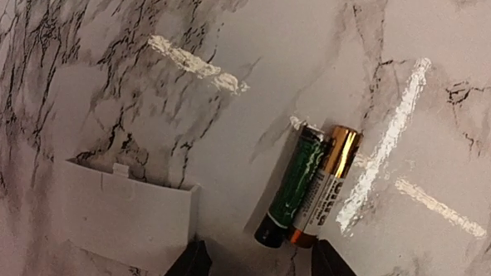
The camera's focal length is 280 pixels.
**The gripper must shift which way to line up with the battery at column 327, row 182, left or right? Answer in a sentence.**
Aligning the TCP with the battery at column 327, row 182 requires a shift to the right.

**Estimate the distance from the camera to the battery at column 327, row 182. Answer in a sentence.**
The camera's distance to the battery at column 327, row 182 comes out to 8.7 cm.

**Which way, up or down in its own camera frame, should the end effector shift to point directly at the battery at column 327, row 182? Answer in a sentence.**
As shown by the wrist cam, the gripper reaches the battery at column 327, row 182 in aim by moving up.

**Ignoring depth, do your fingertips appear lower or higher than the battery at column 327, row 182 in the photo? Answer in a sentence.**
The fingertips are lower in the photo.

